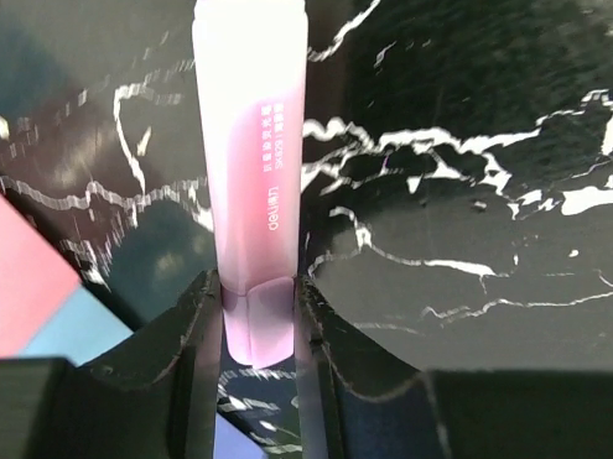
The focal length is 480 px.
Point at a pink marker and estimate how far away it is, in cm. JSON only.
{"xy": [248, 31], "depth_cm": 9.1}
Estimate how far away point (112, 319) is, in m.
0.229
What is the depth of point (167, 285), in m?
0.207
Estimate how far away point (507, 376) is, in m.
0.034
